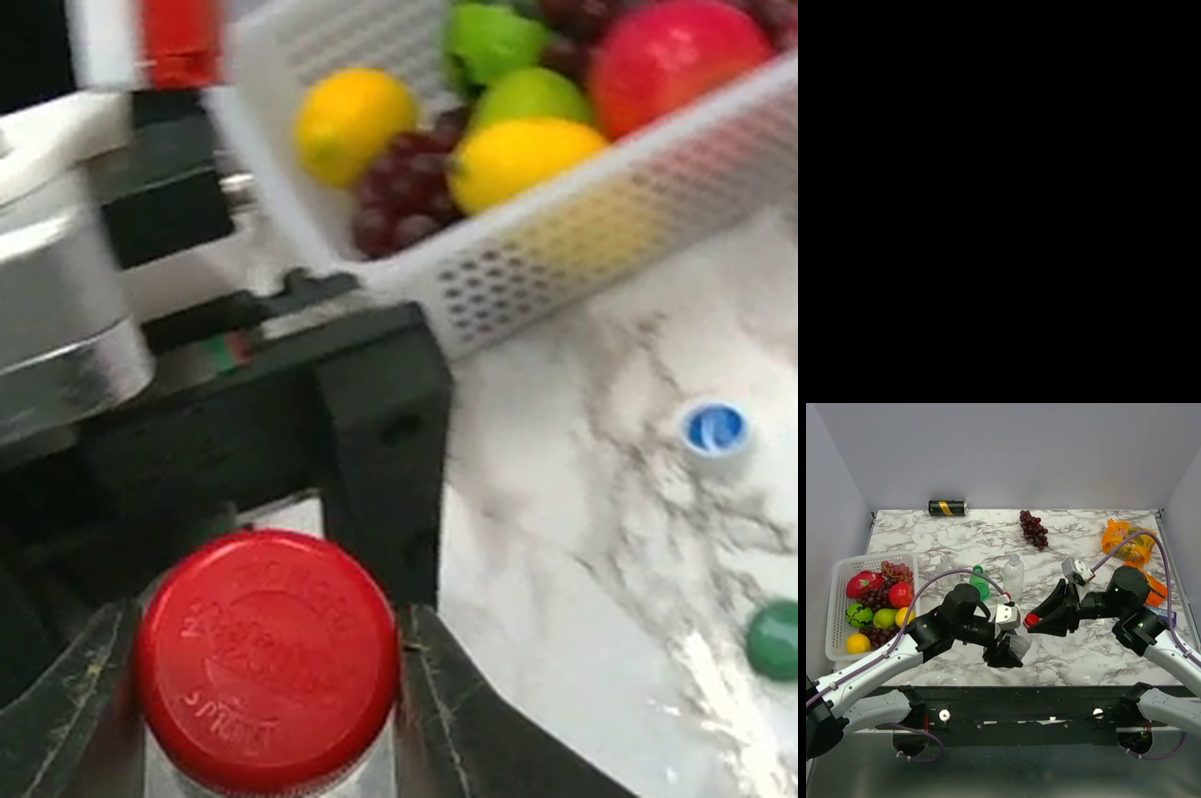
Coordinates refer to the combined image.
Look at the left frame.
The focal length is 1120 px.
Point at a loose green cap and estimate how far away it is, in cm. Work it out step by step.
Pixel: (790, 636)
Edges: (788, 599), (788, 682)
Apparent span = 682 − 599 = 83 px
True span ≈ 3.1 cm
Depth = focal length × true span ÷ apparent span = 1120 × 3.1 ÷ 83 = 41.8 cm
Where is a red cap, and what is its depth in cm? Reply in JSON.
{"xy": [265, 631], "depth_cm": 12.9}
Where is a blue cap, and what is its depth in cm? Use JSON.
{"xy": [710, 430], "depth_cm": 47.7}
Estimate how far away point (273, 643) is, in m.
0.128
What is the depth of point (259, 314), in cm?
18.9
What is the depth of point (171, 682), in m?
0.126
